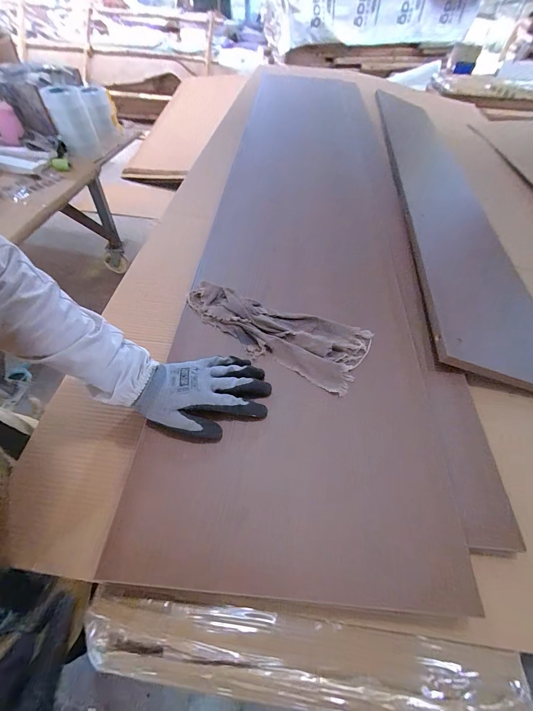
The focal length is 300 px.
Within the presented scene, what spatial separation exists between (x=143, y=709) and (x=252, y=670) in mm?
875

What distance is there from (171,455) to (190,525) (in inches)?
3.27

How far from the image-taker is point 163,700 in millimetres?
806

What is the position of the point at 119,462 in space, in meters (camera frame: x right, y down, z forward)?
(-0.193, 0.140, 0.392)

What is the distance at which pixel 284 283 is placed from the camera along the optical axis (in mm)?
2350

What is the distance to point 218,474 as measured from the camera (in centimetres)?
36.2

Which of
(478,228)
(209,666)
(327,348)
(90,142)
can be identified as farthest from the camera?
(90,142)

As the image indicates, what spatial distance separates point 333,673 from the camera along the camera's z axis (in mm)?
284

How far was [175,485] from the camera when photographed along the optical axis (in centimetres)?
35.7

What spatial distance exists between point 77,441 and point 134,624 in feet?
0.74

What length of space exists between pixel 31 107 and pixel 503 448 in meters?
1.97

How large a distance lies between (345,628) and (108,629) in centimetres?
23.9

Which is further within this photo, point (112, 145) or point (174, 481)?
point (112, 145)

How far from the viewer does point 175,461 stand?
1.205 feet

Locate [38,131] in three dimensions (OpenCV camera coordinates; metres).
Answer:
(-0.972, -0.952, 1.267)

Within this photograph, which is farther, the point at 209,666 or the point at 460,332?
the point at 460,332

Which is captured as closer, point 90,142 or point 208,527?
point 208,527

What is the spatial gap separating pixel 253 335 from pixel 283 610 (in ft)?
1.10

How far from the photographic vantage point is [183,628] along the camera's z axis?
298 mm

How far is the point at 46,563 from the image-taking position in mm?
330

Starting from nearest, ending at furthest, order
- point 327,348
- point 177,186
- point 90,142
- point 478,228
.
1. point 327,348
2. point 478,228
3. point 90,142
4. point 177,186

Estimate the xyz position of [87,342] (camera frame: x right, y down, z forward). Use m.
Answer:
(-0.203, -0.015, 0.336)

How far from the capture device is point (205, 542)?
324 mm
